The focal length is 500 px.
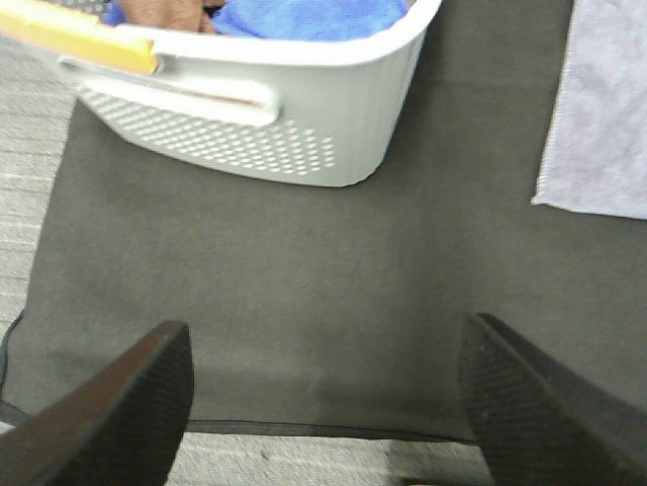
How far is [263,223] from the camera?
39.0 centimetres

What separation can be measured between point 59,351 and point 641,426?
0.389 meters

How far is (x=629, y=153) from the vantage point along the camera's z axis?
1.278 ft

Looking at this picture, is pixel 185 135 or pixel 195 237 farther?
pixel 195 237

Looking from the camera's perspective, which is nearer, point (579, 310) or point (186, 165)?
point (579, 310)

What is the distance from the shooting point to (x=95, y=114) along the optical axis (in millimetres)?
425

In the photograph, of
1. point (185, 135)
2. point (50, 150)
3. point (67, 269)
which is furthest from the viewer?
point (50, 150)

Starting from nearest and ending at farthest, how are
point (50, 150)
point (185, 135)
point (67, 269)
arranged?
1. point (185, 135)
2. point (67, 269)
3. point (50, 150)

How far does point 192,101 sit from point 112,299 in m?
0.183

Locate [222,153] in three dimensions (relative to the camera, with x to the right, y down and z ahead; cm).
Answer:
(-7.1, -4.8, 35.7)

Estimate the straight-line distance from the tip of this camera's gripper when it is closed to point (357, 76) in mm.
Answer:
145

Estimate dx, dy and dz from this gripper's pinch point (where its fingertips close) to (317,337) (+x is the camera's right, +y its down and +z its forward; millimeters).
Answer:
(-3, 53, 242)

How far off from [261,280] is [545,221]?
0.219 meters

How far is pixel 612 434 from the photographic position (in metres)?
0.070

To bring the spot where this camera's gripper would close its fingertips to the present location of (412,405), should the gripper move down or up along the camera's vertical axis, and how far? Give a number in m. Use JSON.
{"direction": "down", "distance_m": 0.096}

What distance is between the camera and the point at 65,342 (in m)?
0.373

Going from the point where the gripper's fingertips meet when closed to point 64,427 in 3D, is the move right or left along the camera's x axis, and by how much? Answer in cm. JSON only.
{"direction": "left", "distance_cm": 3.8}

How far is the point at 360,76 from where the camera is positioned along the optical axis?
228 millimetres

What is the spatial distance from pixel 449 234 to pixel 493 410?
0.287 metres

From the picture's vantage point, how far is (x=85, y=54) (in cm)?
23.5

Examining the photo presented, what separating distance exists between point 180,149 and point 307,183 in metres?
0.098

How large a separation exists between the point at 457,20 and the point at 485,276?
0.731 feet

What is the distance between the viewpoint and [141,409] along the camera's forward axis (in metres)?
0.090

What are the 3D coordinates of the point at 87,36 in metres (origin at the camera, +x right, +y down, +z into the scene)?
(-0.103, -0.081, 0.221)

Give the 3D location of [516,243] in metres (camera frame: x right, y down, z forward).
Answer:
(0.146, 0.017, 0.376)

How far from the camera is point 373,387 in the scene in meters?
0.351
